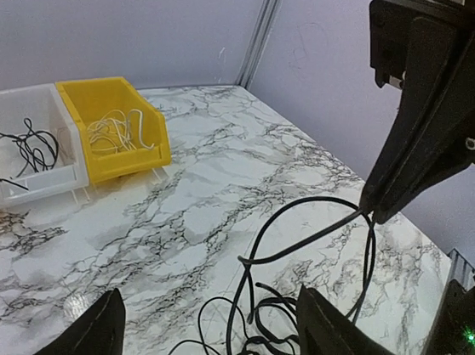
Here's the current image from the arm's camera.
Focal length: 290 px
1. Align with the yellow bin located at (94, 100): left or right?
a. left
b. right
a
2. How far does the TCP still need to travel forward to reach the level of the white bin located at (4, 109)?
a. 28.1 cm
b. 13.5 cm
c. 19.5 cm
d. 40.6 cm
a
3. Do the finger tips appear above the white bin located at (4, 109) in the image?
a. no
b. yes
a
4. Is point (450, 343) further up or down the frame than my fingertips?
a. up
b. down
b
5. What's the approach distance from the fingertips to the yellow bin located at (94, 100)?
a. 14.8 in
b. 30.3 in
a
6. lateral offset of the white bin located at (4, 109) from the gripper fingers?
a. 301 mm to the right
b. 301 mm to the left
b
